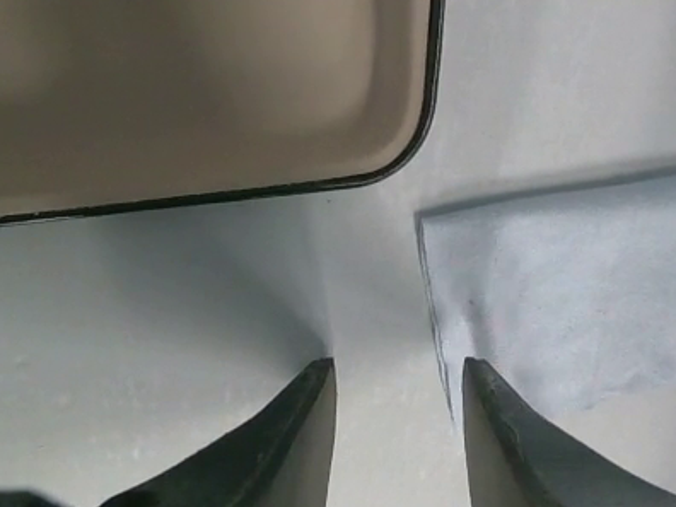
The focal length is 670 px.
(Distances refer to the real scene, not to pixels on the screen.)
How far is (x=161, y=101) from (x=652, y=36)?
0.333ft

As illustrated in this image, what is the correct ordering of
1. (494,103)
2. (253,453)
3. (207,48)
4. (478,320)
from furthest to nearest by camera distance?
1. (478,320)
2. (494,103)
3. (207,48)
4. (253,453)

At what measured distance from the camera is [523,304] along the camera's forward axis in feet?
0.531

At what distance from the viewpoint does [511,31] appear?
0.128 meters

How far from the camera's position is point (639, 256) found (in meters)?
0.167

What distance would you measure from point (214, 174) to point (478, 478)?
0.238ft

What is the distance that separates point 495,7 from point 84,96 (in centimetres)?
7.4

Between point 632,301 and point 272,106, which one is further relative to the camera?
point 632,301

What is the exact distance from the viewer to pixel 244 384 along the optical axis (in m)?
0.147

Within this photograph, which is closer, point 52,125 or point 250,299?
point 52,125

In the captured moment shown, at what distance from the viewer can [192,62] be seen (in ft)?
0.372

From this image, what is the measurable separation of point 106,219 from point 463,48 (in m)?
0.072

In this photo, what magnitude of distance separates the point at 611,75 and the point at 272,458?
0.106 metres

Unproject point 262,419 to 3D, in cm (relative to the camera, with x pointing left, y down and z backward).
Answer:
(1.2, 2.7, -10.8)

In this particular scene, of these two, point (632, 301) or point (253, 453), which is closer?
point (253, 453)

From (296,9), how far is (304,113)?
0.059 feet

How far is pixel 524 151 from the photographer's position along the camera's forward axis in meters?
0.142

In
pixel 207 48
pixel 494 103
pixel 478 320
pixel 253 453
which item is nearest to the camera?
pixel 253 453

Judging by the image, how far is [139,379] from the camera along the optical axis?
138 millimetres

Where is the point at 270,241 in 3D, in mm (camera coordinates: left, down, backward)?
(13, -2, -133)

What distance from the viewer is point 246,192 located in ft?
0.402

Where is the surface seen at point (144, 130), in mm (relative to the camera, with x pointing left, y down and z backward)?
(32, -20, -116)

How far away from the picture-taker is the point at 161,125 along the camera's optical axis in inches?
4.58
